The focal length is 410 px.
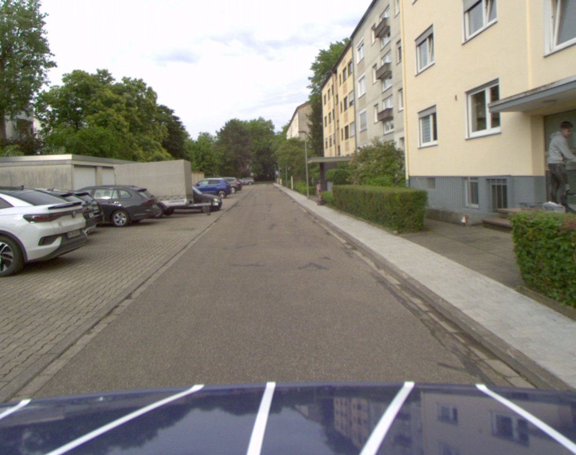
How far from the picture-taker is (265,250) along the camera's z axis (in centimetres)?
925

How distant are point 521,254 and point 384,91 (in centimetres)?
2359

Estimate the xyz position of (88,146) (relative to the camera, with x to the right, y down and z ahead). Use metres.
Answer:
(-15.77, -6.42, 31.06)

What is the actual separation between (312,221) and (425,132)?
213 inches

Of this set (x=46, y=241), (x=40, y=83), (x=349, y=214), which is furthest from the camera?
(x=40, y=83)

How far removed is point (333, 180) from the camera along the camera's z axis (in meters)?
21.8

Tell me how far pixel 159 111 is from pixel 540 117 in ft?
163

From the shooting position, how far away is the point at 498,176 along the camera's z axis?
34.1 ft

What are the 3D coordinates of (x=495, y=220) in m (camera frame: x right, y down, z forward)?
(4.77, -0.21, 9.69)

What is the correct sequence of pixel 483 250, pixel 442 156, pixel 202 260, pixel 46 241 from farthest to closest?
pixel 442 156 → pixel 202 260 → pixel 483 250 → pixel 46 241

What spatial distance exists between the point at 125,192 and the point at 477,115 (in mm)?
11861

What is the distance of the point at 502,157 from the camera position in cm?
1015

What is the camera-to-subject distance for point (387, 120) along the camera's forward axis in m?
25.8

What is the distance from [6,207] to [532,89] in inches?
425

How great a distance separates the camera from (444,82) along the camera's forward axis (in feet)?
42.4

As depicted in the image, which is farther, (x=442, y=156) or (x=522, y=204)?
(x=442, y=156)

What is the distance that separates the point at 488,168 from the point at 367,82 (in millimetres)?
21295

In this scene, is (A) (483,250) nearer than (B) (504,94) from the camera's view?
Yes

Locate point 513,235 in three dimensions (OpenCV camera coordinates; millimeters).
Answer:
(2529, 66, 4761)

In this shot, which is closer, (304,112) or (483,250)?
(483,250)

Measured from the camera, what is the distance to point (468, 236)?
930 centimetres

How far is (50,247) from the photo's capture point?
724cm

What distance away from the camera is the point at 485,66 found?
34.4ft
